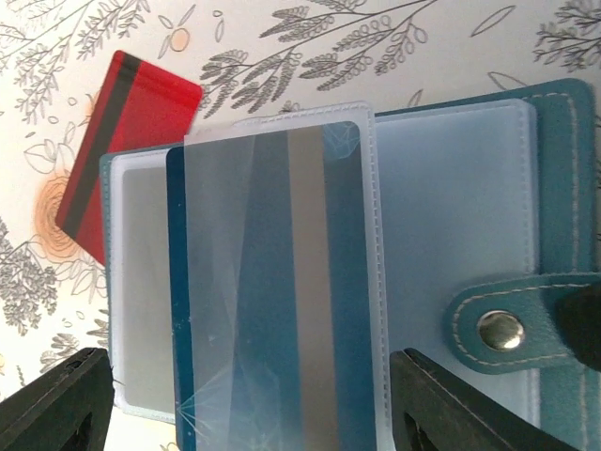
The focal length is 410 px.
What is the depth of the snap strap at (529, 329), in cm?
9.6
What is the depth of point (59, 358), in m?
0.192
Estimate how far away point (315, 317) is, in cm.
10.2
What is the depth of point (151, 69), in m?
0.164
